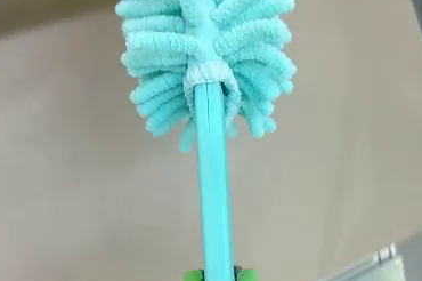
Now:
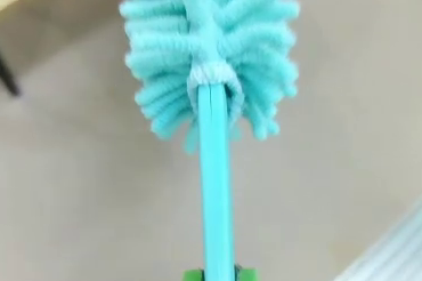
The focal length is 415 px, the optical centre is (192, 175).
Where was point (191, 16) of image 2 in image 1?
moved
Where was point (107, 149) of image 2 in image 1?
out of view
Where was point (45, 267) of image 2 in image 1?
out of view
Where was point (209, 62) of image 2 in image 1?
moved
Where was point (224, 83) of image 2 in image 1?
moved
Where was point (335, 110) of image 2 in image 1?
[167, 206]
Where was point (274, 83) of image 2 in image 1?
moved
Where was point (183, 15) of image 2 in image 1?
moved
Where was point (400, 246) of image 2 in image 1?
out of view
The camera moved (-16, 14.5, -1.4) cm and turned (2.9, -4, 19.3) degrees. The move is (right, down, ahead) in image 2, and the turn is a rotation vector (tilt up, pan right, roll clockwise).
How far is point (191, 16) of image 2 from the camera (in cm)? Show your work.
Match in image 1: it moved, so can't triangulate
Estimated depth ≈ 12.9 cm
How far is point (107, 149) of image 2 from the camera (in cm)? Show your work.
Match in image 1: out of view, so can't triangulate
Estimated depth ≈ 43.9 cm
